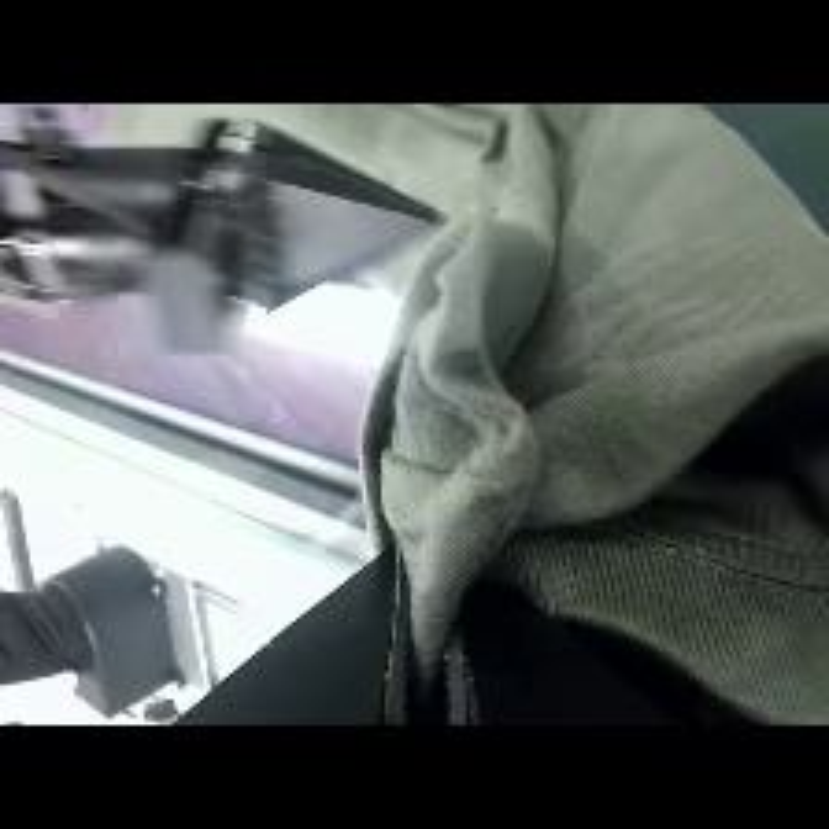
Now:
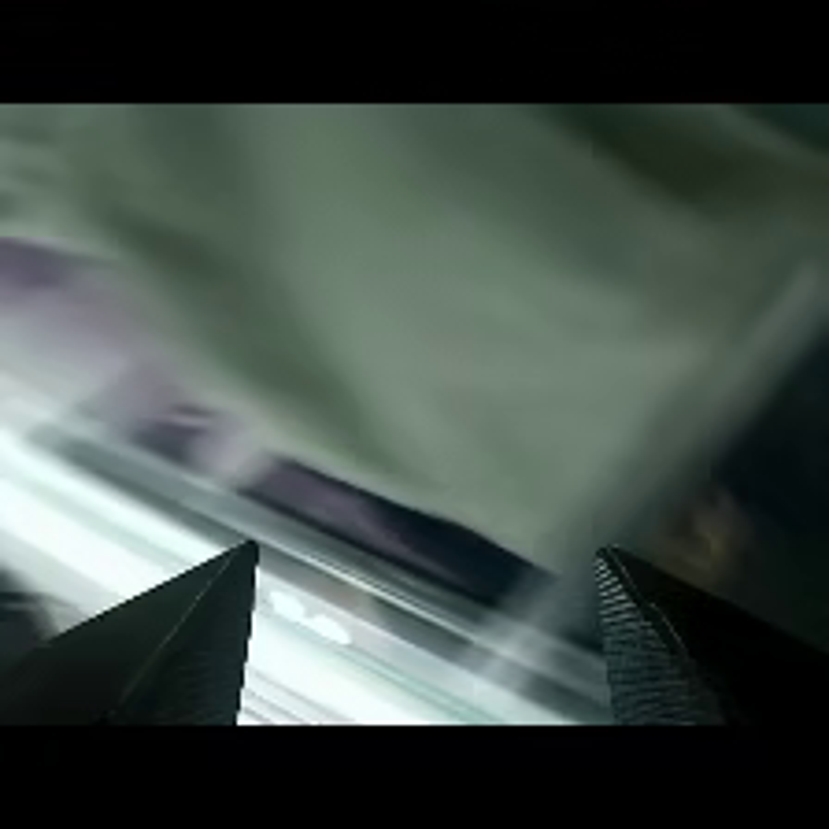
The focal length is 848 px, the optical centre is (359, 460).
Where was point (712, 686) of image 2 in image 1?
on the gripper
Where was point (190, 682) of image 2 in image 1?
on the gripper
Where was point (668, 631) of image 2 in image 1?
on the gripper
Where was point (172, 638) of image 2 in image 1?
on the gripper
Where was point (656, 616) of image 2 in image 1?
on the gripper
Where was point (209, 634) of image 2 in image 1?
on the gripper
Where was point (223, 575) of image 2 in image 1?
on the gripper
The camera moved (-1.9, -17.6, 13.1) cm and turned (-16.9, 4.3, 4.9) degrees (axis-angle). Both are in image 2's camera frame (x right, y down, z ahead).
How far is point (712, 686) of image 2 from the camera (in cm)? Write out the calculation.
Match in image 1: it moves with the camera, so can't triangulate
Estimated depth ≈ 13.1 cm
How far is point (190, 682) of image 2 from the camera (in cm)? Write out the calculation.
Match in image 1: it moves with the camera, so can't triangulate
Estimated depth ≈ 14.0 cm
